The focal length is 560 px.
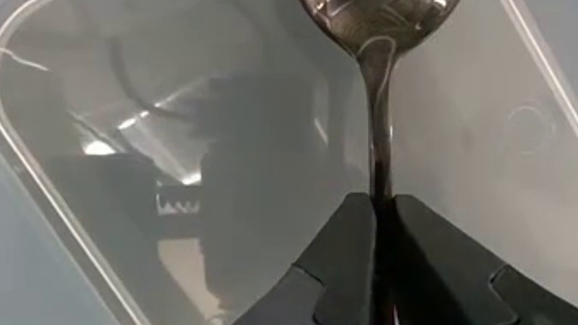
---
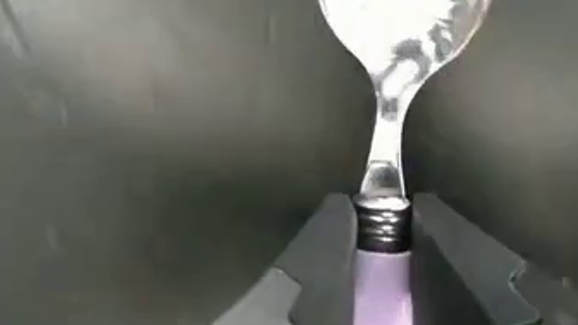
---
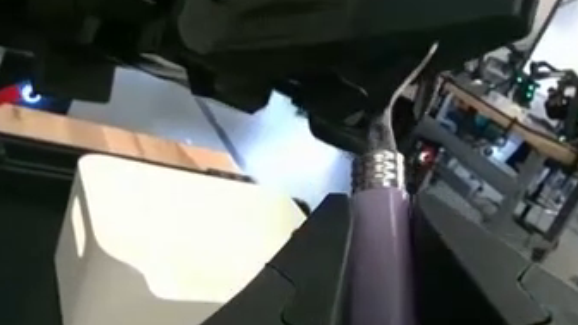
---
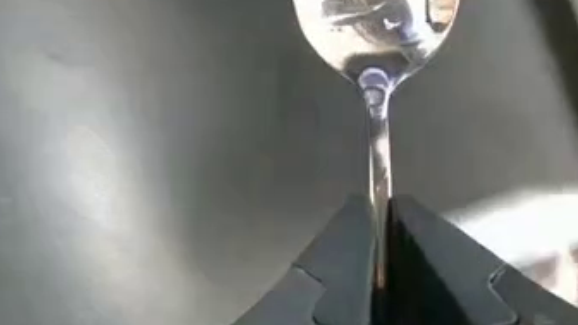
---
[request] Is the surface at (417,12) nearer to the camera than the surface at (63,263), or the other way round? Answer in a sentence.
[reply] The nearer one is the surface at (417,12).
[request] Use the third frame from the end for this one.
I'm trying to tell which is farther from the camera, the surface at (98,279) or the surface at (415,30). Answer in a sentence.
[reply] The surface at (98,279) lies farther out.
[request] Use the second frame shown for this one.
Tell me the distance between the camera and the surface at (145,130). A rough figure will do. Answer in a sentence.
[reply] That's 12 cm.
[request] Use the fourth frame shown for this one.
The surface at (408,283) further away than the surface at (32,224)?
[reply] No.
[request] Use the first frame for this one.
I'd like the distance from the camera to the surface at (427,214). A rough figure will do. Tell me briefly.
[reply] Around 9 cm.
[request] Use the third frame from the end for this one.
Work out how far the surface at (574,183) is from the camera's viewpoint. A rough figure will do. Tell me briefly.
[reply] Close to 11 cm.
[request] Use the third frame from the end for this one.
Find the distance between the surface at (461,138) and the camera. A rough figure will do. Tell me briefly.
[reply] Looks like 11 cm.
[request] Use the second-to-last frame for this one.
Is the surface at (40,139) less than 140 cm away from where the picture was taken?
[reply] Yes.
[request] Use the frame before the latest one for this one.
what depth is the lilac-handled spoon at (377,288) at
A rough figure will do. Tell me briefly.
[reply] About 9 cm.
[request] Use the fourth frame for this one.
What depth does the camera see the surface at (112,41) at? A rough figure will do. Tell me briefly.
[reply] 24 cm.
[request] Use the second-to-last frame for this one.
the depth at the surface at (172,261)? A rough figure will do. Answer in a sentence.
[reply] Its depth is about 42 cm.
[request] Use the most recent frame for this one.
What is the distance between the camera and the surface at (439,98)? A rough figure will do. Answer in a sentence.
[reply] I'd estimate 25 cm.
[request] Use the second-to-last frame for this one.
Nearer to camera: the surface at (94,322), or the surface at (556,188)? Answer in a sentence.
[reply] The surface at (94,322) is closest.
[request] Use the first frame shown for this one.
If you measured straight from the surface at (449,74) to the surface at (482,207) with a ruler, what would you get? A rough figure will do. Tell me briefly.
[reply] Just about 3 cm.
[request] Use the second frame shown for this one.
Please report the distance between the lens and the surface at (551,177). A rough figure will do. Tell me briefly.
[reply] 11 cm from the camera.
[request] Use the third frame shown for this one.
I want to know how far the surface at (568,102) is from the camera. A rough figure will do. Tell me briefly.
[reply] 324 cm.
